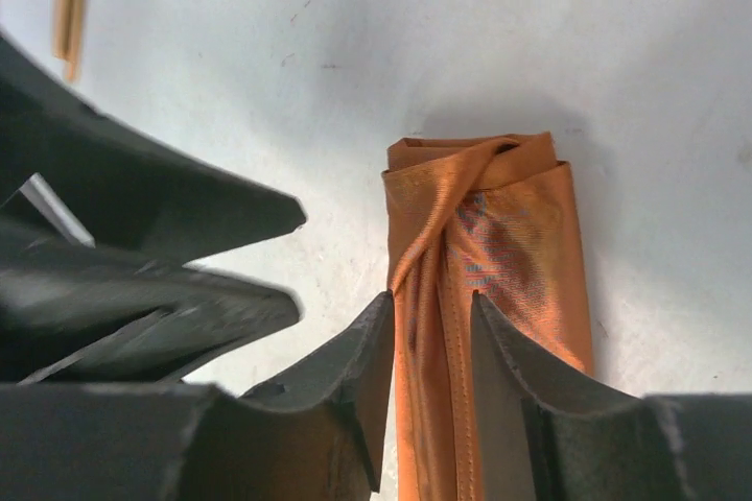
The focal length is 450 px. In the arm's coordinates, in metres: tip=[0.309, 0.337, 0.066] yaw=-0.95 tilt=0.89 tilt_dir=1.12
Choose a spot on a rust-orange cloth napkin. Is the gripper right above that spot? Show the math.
Rust-orange cloth napkin: at (479, 192)
Going straight down, the gripper lands at: (479, 281)
Error right in the picture ~ 0.001 m
Error up in the picture ~ 0.035 m
Picture right, in the arm's axes = (cos(yaw), sin(yaw)) = (cos(-0.95), sin(-0.95)) = (0.582, -0.813)
Picture up, in the arm's axes = (-sin(yaw), cos(yaw)) = (0.813, 0.582)
Move = error right * picture right + error up * picture up = 0.001 * (0.582, -0.813) + 0.035 * (0.813, 0.582) = (0.029, 0.020) m
New position = tip + move = (0.309, 0.337) + (0.029, 0.020) = (0.338, 0.357) m
Distance to move = sqrt(0.029**2 + 0.020**2) = 0.035 m
Lined up (within 0.02 m)? 0.035 >= 0.02, so no
